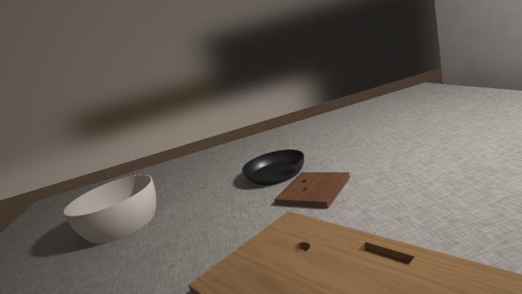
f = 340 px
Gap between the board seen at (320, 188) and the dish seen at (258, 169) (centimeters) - 0.7 centimeters
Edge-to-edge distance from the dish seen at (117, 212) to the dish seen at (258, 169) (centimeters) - 12.8 centimeters
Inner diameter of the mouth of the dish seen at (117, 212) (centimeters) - 11.6 centimeters
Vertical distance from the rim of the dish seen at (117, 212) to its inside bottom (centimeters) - 4.4 centimeters
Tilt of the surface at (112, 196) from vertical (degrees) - 11°
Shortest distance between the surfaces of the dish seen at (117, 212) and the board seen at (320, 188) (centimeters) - 17.3 centimeters
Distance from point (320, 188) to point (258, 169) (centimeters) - 15.3 centimeters
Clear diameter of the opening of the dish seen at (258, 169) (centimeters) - 9.1 centimeters
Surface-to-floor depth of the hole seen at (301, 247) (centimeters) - 0.6 centimeters
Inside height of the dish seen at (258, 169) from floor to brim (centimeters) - 1.7 centimeters
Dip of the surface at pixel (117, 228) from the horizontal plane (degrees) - 72°
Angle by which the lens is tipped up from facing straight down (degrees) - 74°
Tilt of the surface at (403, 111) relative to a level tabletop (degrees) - 0°
